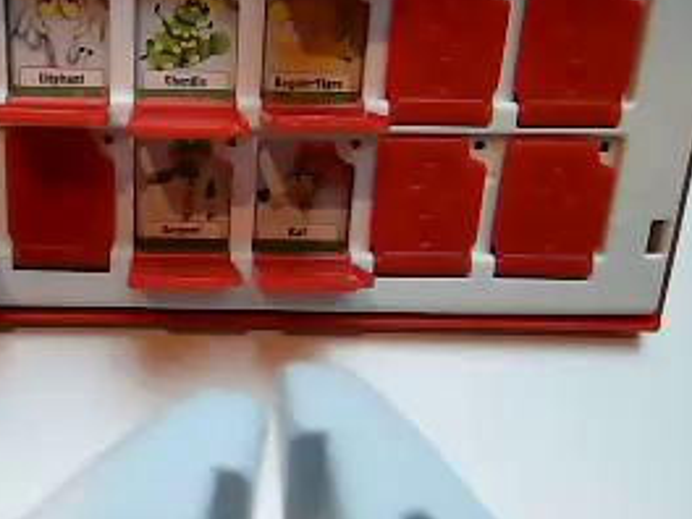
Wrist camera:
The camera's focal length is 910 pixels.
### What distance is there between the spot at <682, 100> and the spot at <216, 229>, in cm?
11.8 cm

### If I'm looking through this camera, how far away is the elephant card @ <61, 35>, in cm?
21.7 cm

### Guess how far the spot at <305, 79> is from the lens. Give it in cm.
23.0 cm

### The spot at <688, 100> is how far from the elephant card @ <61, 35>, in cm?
15.4 cm

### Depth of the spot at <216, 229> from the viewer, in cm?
23.8 cm

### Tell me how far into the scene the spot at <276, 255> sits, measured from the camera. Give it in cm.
24.3 cm

